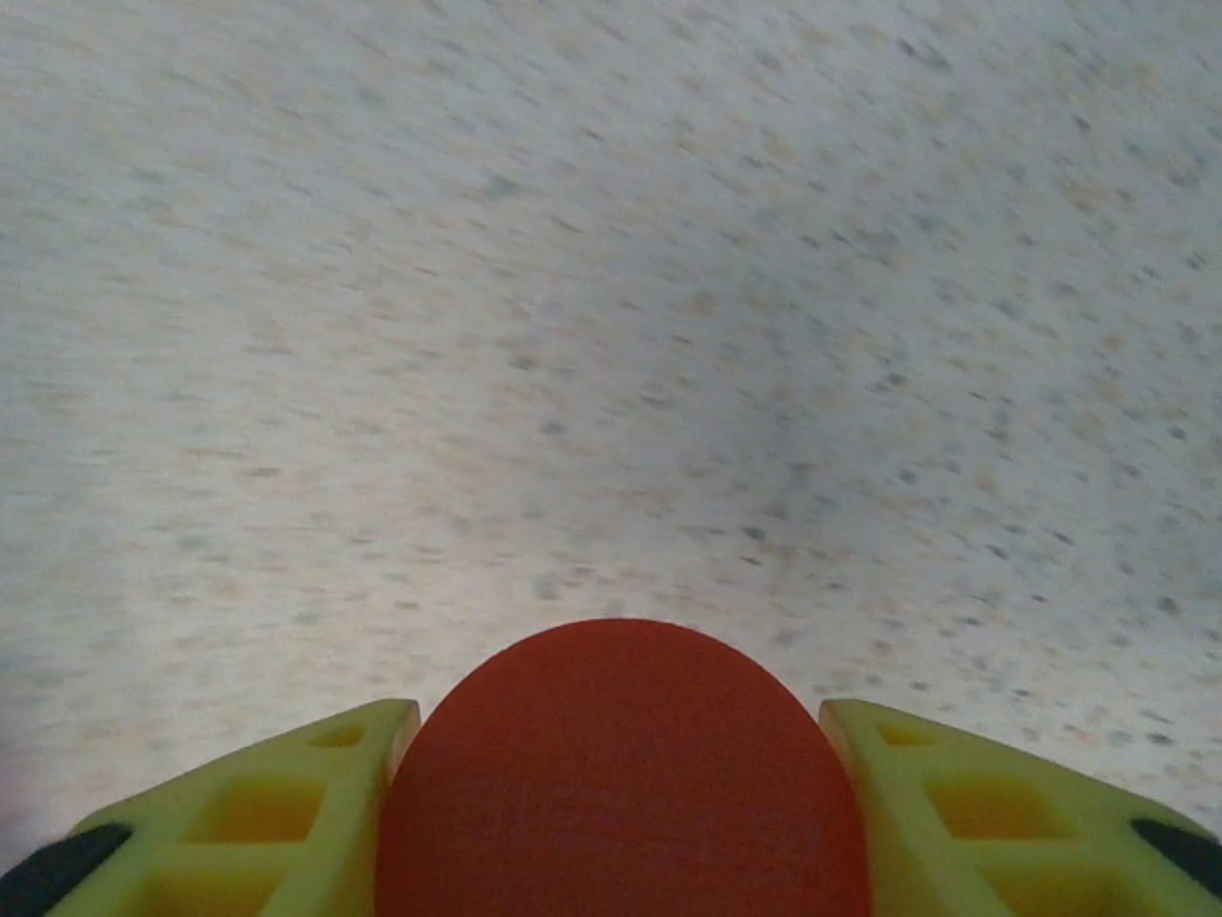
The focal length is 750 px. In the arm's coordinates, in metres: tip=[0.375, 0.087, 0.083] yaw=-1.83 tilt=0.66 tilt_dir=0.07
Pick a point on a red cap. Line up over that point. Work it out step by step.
Red cap: at (615, 765)
Going straight down, the gripper lands at: (624, 743)
Offset right in the image ≈ 0.003 m
Offset up in the image ≈ 0.001 m
Image right, in the arm's axes = (cos(yaw), sin(yaw)) = (cos(-1.83), sin(-1.83)) = (-0.256, -0.967)
Image up, in the arm's axes = (-sin(yaw), cos(yaw)) = (0.967, -0.256)
Move = offset right × image right + offset up × image up = 0.003 × (-0.256, -0.967) + 0.001 × (0.967, -0.256) = (0.000, -0.003) m
Goal = tip + move = (0.375, 0.087) + (0.000, -0.003) = (0.375, 0.084) m
Distance to move = √(0.000² + (-0.003)²) = 0.003 m
Lined up already (within 0.02 m)? 0.003 < 0.02, so yes
